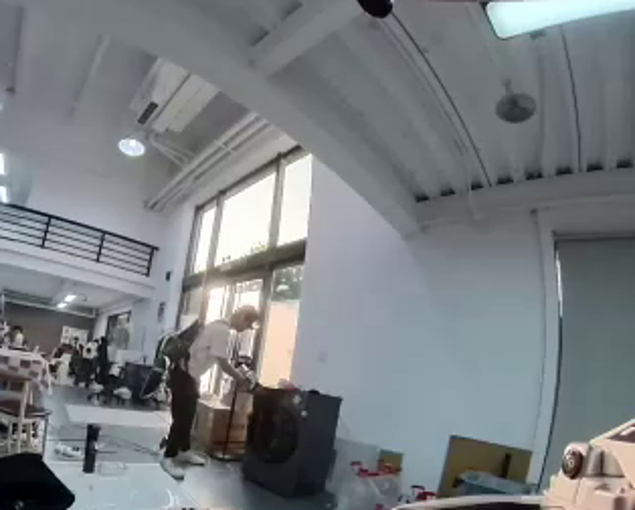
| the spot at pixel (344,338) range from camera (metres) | 3.08 |
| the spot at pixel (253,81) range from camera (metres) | 1.61 |
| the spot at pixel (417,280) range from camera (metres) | 2.90 |
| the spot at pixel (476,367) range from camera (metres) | 2.33 |
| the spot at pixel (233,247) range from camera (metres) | 5.43 |
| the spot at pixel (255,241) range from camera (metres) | 5.06 |
